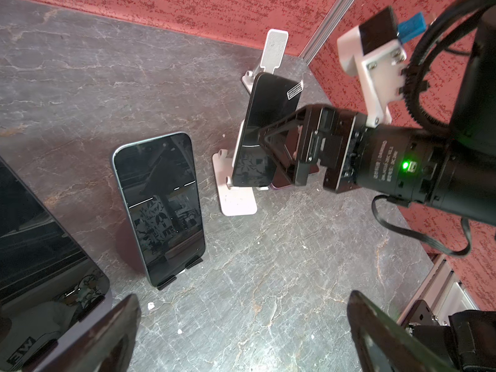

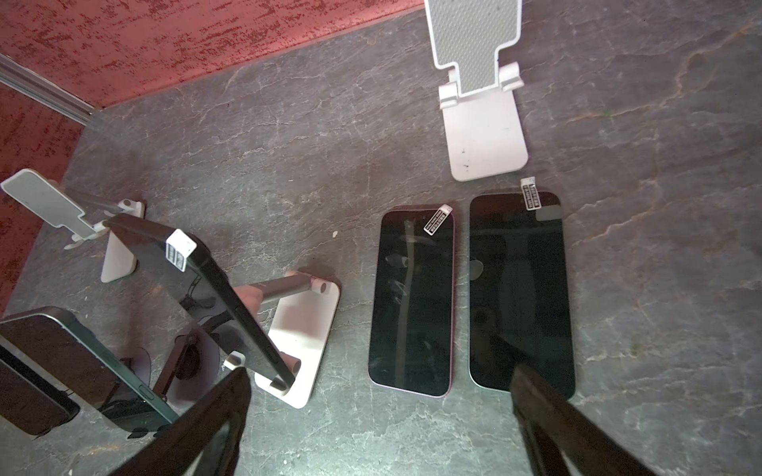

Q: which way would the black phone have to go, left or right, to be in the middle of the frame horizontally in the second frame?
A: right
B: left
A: A
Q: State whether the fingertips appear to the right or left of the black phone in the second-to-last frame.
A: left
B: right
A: B
